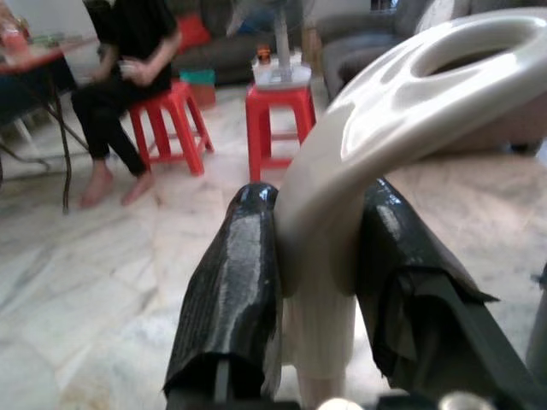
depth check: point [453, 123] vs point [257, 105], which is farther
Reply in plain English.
It's point [257, 105].

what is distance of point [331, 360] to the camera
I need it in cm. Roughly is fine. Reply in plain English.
It's 11 cm away.

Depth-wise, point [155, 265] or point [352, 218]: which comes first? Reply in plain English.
It's point [352, 218].

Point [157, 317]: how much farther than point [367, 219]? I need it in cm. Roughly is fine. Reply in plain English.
Estimated 94 cm.

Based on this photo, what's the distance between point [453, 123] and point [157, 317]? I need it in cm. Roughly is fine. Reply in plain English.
Close to 107 cm.

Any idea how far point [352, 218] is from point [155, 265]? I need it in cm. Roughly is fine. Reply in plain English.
Best guess: 124 cm.

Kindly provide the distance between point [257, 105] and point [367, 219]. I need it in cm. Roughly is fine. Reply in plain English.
138 cm or so.

